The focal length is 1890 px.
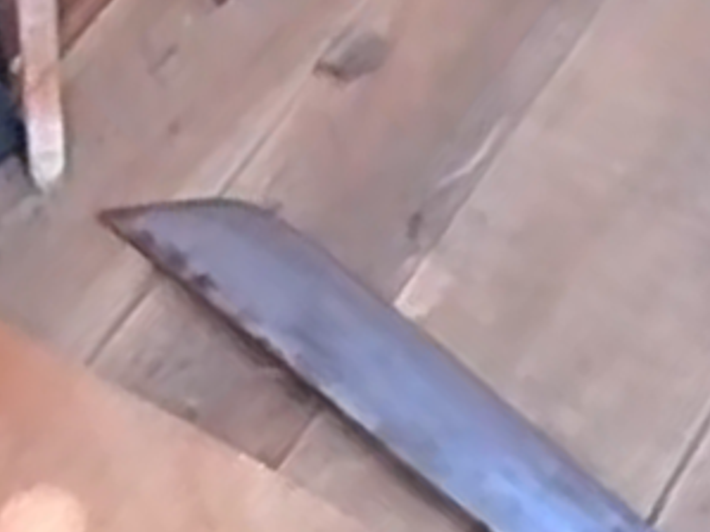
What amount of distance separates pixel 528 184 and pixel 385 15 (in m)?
0.104

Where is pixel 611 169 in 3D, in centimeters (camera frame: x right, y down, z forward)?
(9.8, -3.7, 71.3)

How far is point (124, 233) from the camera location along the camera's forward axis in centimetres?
73.3

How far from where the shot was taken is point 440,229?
71.6 cm

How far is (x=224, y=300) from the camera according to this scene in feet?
2.304

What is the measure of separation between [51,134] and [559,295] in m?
0.207

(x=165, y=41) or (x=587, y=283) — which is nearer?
(x=587, y=283)

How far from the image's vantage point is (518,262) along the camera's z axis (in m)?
0.699

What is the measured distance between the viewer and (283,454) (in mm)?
678

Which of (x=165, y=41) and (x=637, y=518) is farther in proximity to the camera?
(x=165, y=41)

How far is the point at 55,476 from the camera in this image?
2.175 ft

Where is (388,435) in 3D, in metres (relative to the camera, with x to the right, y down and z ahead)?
(0.012, 0.059, 0.660)

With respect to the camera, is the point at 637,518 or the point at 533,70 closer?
the point at 637,518

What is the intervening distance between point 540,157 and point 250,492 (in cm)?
17.4

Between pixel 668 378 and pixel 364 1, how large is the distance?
21.4 cm

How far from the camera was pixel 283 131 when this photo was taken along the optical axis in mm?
753

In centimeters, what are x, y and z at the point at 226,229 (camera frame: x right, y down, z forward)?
(-4.8, -1.4, 72.2)

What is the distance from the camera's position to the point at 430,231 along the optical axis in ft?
2.351

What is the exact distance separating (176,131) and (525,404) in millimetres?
189

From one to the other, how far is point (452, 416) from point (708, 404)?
90 mm

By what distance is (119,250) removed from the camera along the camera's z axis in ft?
2.390
